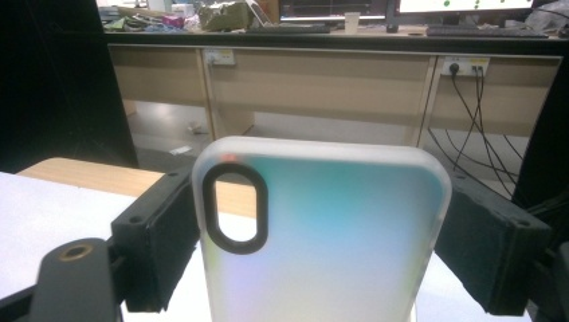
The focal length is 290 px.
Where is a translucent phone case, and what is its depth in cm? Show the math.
Location: (322, 235)
Edges: (199, 229), (439, 229)
Apparent span = 439 − 199 = 240 px
Physical span ≈ 6.3 cm
Distance = focal length × physical span ÷ apparent span = 290 × 6.3 ÷ 240 = 7.6 cm
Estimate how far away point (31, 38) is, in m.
1.169
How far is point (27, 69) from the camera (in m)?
1.187
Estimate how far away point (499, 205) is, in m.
0.072
